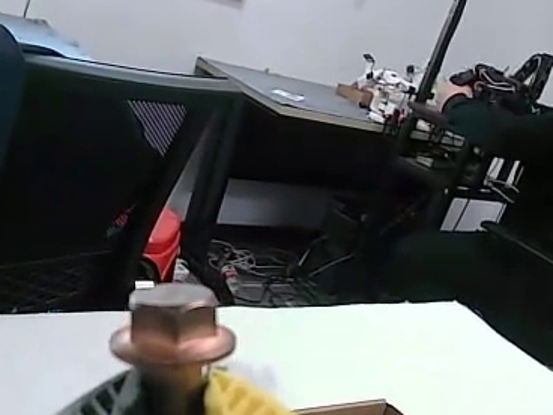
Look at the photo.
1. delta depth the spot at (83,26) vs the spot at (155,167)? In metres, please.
1.86 metres
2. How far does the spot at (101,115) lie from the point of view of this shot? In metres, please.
0.73 metres
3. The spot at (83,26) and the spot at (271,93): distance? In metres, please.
0.83 metres
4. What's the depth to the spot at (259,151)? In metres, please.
2.77 metres
